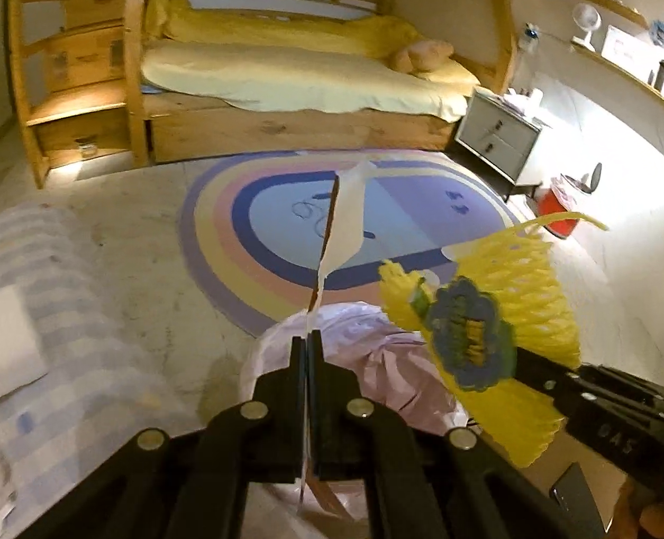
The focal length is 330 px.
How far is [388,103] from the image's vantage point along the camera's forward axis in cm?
129.5

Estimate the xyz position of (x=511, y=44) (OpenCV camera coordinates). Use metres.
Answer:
(1.079, -1.289, 1.334)

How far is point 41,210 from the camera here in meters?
0.248

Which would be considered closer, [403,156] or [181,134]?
[181,134]

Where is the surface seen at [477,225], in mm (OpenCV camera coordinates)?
(581, -173, 1199)

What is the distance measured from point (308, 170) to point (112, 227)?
736 mm

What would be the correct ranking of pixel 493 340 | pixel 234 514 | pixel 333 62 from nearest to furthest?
pixel 234 514, pixel 493 340, pixel 333 62

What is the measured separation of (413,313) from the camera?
0.683ft

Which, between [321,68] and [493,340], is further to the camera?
[321,68]

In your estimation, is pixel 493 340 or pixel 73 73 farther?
pixel 73 73

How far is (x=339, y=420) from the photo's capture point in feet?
0.262

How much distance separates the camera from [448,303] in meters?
0.176

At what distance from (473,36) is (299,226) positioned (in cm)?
185.1

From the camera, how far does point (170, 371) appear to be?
567 mm

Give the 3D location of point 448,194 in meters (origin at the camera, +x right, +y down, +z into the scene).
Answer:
(0.506, -0.322, 1.319)

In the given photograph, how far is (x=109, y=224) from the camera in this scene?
0.801m

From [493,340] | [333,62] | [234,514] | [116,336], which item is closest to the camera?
[234,514]

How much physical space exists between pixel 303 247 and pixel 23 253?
734 mm

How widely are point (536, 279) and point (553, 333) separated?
1.14 inches

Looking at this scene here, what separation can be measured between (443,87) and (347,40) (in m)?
0.870

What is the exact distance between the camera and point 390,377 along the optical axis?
459 mm

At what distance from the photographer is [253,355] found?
0.347 m

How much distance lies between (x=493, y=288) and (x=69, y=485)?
0.249 m
